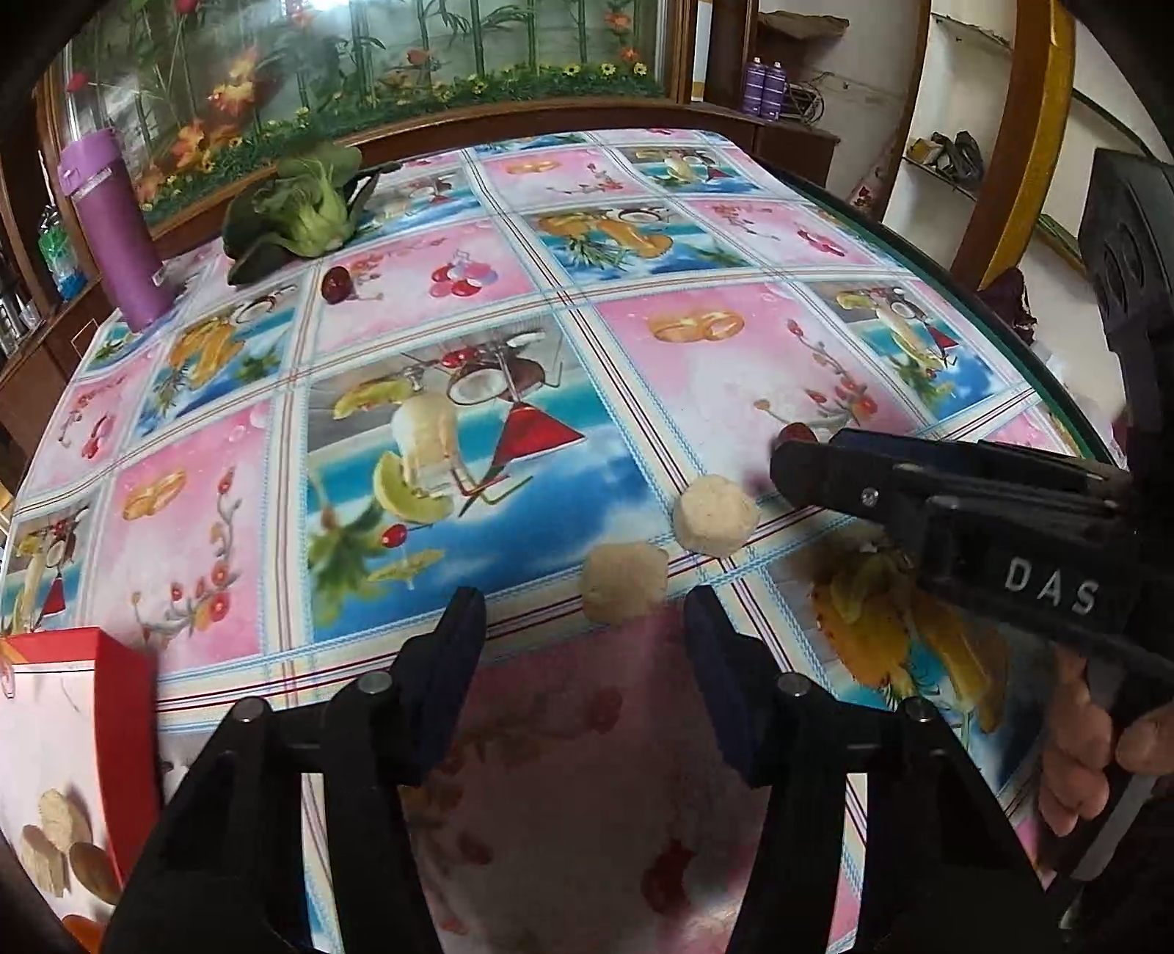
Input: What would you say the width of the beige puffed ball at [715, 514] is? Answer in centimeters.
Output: My estimate is 2.4 cm.
